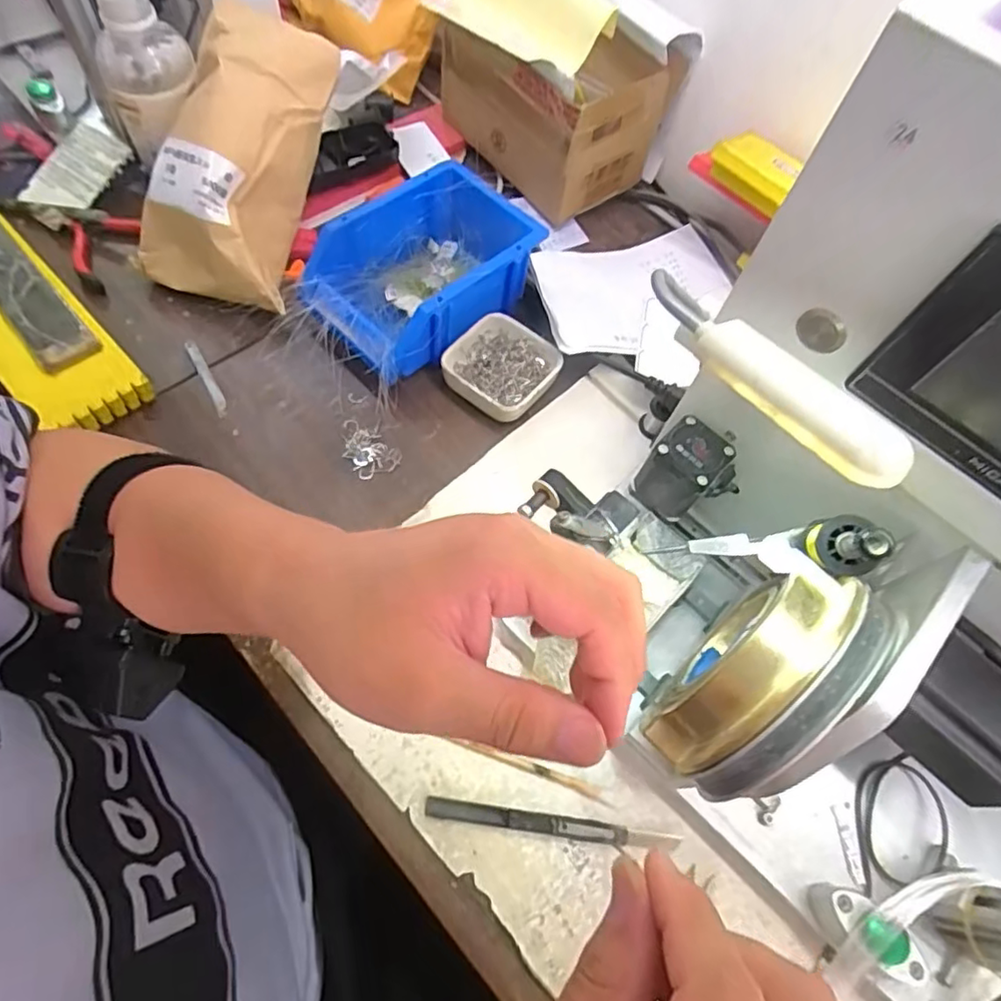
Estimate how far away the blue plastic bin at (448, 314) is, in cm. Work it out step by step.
Edge pixels: (328, 330), (510, 202)
True size ≈ 19.2 cm
Size in the image = √((510 - 328)² + (330 - 202)²) = 223 px
Focal length ≈ 610 px
Distance = focal length × true size / size in the image = 610 × 19.2 / 223 = 52.5 cm
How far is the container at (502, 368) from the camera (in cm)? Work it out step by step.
Edge pixels: (459, 336), (542, 397)
True size ≈ 8.7 cm
Size in the image = √((542 - 459)² + (397 - 336)²) = 103 px
Distance = focal length × true size / size in the image = 610 × 8.7 / 103 = 51.5 cm
